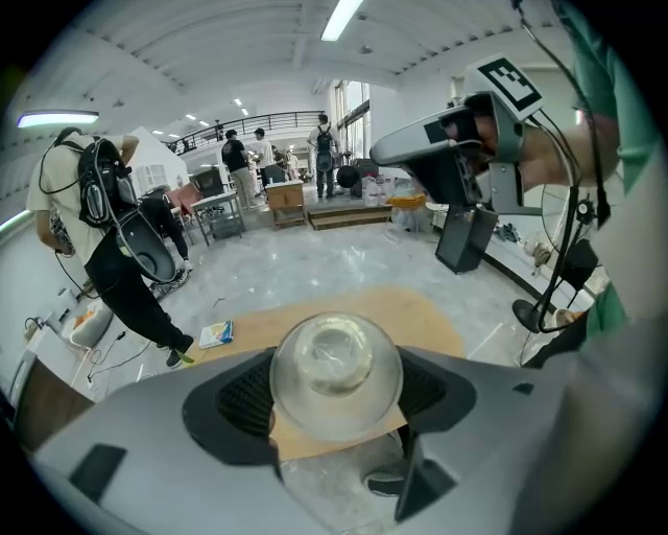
Compare the surface at 339,191 with the surface at 368,271: which one is closer to the camera?
1. the surface at 339,191 2. the surface at 368,271

2. the surface at 368,271

Compare the surface at 407,228 with the surface at 373,205: which one is closer to the camera?
1. the surface at 407,228 2. the surface at 373,205

1. the surface at 407,228

Compare the surface at 223,339 with the surface at 315,219: which one is closer to the camera?
1. the surface at 315,219 2. the surface at 223,339

2. the surface at 223,339

I'm checking: the surface at 448,273 further than 3 m from the camera?
1. No 2. Yes

1. No

